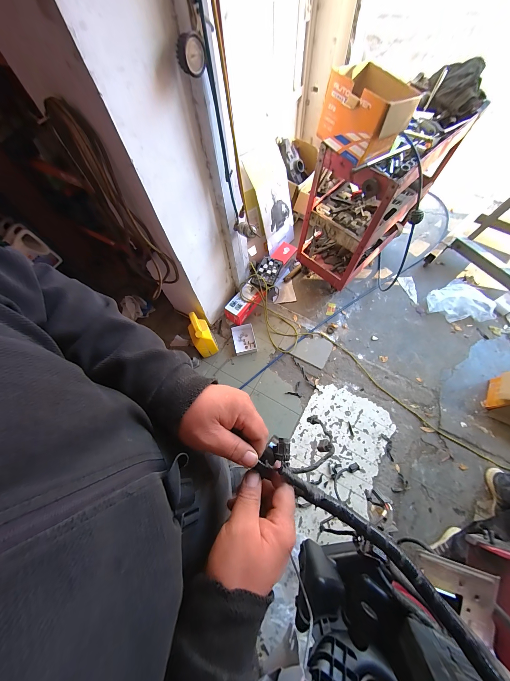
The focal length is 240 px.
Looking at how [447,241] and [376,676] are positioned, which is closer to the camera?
[376,676]

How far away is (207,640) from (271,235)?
1736 mm

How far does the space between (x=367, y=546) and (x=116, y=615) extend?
0.519m

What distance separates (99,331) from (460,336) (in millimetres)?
1928

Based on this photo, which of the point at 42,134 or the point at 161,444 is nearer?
the point at 161,444

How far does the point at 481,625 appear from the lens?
373 millimetres

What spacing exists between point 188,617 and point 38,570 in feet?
0.524

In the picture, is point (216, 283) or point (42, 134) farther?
point (216, 283)

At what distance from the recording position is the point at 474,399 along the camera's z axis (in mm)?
1367

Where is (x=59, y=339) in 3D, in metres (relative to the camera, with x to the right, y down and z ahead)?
(-0.220, -0.001, 0.276)

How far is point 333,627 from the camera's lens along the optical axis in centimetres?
44.0

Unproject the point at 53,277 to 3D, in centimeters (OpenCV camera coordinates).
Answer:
(-24.7, -7.7, 29.9)

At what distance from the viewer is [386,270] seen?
70.09 inches

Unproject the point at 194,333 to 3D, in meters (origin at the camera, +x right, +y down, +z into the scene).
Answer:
(-0.323, -0.036, 1.301)

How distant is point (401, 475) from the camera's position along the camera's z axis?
1232mm

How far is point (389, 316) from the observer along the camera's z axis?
1603 millimetres

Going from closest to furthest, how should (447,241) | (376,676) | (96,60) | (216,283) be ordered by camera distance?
(376,676) → (96,60) → (216,283) → (447,241)

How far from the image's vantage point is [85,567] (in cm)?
15.5

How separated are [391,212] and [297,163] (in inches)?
35.13

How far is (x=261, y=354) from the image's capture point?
153.0 centimetres

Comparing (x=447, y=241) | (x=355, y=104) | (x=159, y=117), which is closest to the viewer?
(x=159, y=117)

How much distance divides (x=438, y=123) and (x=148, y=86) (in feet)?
3.982

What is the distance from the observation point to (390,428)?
4.332 ft
